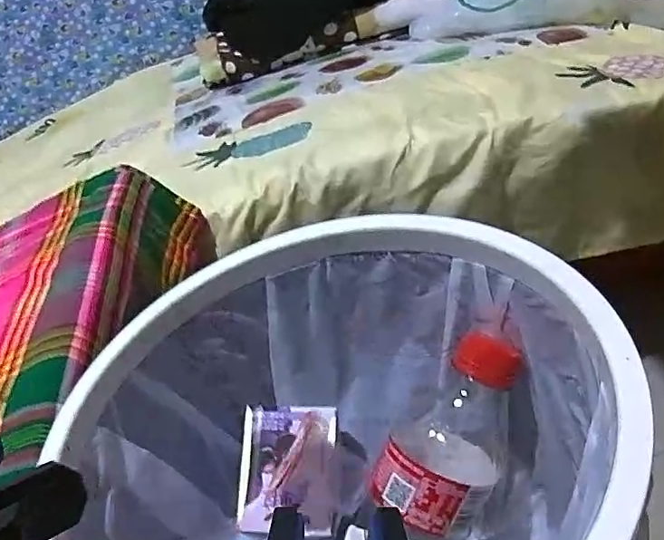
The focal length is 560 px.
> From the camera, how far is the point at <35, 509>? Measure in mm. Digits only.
119
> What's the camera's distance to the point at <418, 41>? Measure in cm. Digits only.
94.5
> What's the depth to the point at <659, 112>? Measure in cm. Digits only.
54.1
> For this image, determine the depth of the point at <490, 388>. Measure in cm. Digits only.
24.8
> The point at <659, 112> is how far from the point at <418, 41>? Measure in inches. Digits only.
20.0
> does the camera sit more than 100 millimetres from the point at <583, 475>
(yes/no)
yes
